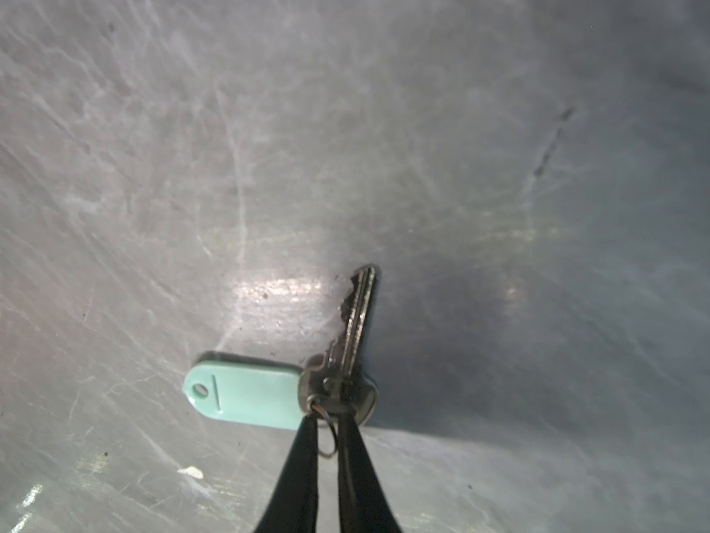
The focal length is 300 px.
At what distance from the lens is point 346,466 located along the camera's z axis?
7.3 cm

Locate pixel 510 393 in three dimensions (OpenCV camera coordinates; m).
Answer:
(0.042, 0.033, 0.088)

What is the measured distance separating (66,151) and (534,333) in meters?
0.14

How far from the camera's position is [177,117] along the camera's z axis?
7.3 centimetres

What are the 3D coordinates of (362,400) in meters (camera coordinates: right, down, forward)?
(0.002, 0.039, 0.095)

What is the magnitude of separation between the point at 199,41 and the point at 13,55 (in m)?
0.06

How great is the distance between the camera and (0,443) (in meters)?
0.16

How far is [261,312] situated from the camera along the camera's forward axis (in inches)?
3.59

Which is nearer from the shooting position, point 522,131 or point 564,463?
point 522,131

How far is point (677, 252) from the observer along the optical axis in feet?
0.23

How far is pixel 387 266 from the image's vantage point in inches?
3.12

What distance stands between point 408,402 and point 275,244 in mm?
60

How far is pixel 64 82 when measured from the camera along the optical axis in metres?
0.07

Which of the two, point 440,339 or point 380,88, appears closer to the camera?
point 380,88

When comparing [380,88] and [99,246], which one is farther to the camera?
[99,246]

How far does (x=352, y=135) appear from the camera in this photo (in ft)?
0.23

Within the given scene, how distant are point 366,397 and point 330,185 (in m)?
0.06
